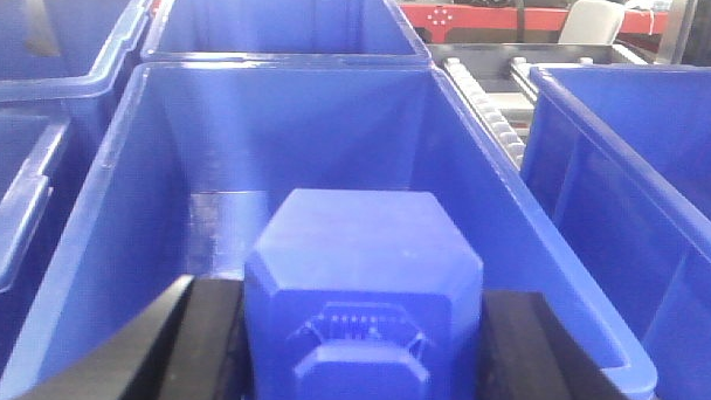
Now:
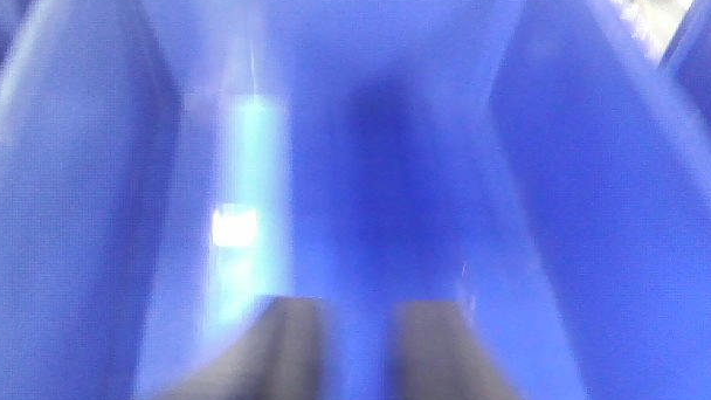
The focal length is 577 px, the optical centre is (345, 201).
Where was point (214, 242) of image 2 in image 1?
[214, 275]
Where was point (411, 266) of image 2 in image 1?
hidden
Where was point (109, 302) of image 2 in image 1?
[145, 302]
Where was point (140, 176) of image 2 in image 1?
[164, 231]
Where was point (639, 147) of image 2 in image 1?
[479, 185]
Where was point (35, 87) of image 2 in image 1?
[120, 150]
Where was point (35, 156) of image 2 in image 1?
[119, 186]
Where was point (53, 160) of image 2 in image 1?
[126, 193]
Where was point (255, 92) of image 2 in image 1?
[244, 183]
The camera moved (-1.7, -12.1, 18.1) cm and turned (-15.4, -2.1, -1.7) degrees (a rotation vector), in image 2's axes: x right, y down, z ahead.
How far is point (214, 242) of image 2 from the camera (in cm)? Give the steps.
In image 1: (214, 275)
Lens distortion: small
Without the rotation = (214, 275) rotated by (15.4, 2.1, 1.7) degrees = (236, 115)
Parallax in y = 115 − 242 = -127 px
Pixels from centre = 115 − 201 = -86 px
Depth = (focal length × move down − pixels from centre × move ahead) / parallax = (577 × (-12.1) − (-86) × 18.1) / (-127) = (-6981.7 − (-1556.6)) / (-127) = -5425.1 / (-127) = 42.7 cm
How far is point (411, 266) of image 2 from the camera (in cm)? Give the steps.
In image 1: hidden, so can't triangulate
Depth ≈ 42.7 cm
